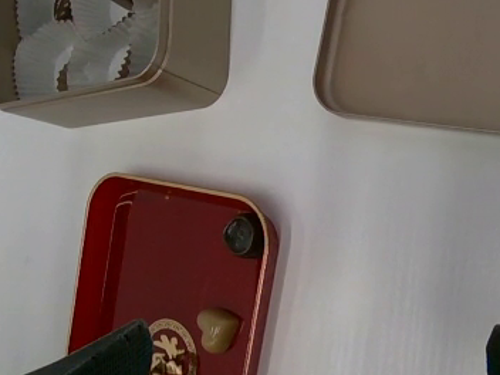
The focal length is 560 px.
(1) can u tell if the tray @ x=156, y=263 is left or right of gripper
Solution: left
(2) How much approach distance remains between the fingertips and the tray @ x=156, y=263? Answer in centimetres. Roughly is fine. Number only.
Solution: 17
